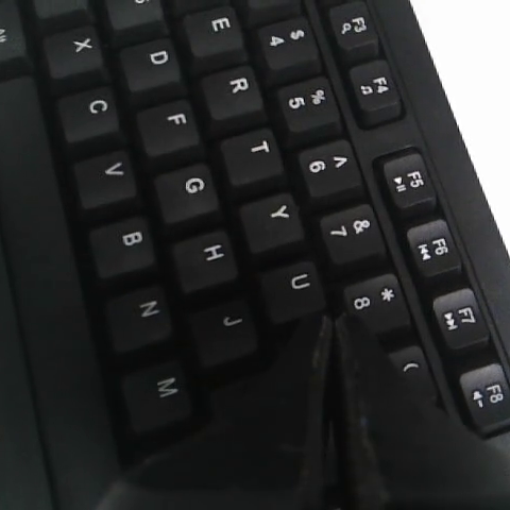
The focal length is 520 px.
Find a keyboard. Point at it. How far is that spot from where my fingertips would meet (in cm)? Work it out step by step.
Where the fingertips would meet: pixel (333, 381), depth ≈ 12.0 cm
Keyboard: pixel (217, 172), depth ≈ 13.8 cm
Ahead = object depth − fingertip depth = 13.8 − 12.0 = 1.8 cm
Right of the fingertips ≈ -3.1 cm
Down from the fingertips ≈ -5.0 cm
Total distance = √(ahead² + right² + down²) = √(1.8² + (-3.1)² + (-5.0)²) = 6.2 cm
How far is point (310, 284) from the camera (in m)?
0.131
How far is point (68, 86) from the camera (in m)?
0.142
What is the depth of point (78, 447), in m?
0.123
